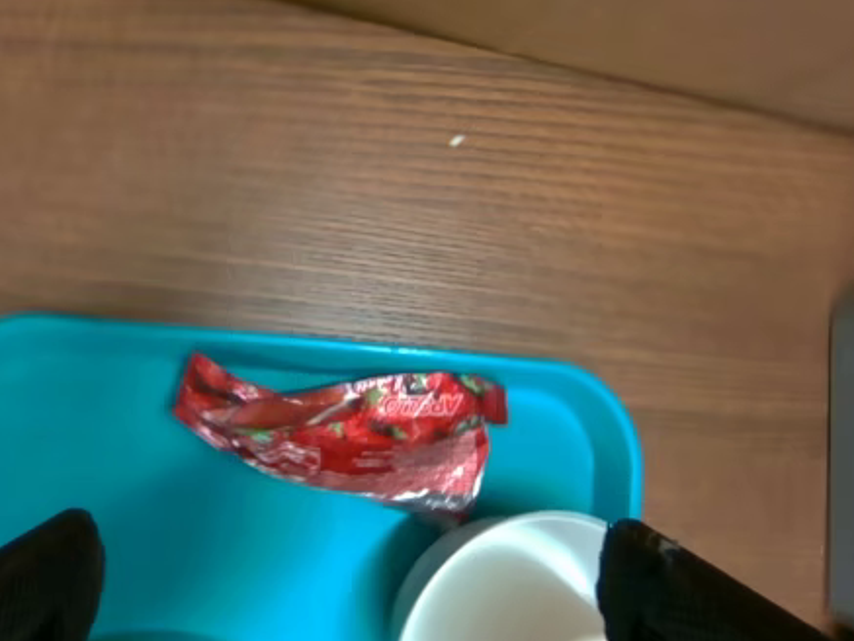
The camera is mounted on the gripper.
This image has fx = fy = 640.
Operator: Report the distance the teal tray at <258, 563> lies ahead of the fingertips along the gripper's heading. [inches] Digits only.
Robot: 4.8
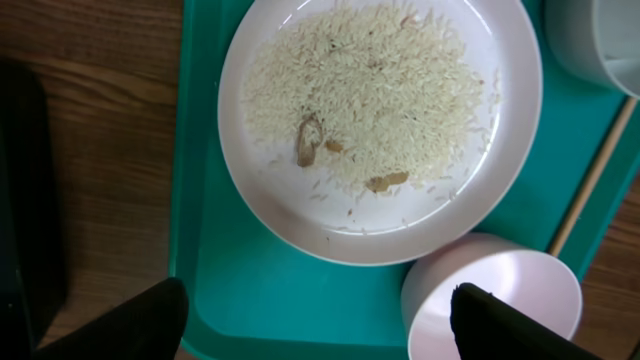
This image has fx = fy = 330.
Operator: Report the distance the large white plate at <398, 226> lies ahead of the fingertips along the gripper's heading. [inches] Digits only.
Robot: 4.7
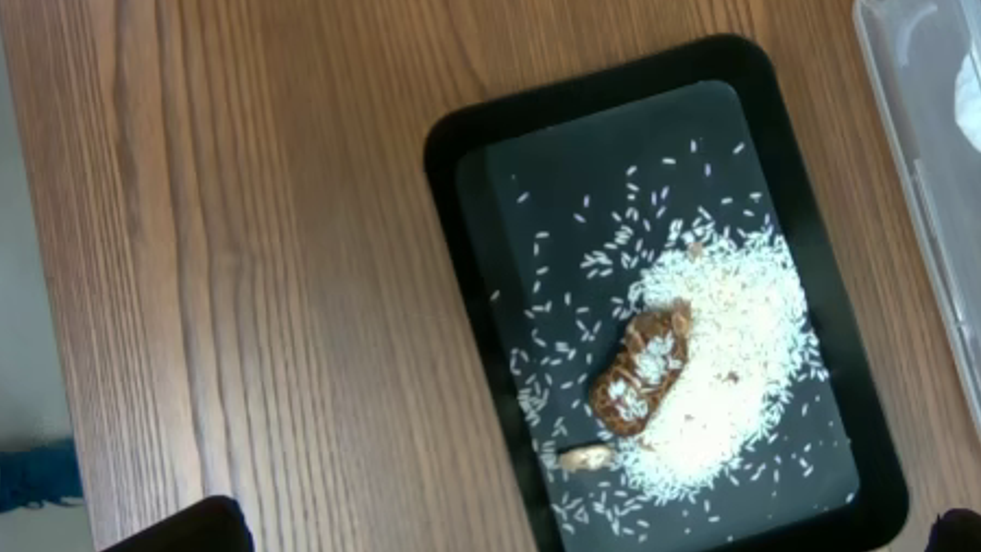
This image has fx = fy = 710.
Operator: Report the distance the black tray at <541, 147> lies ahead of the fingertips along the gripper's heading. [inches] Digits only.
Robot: 12.6
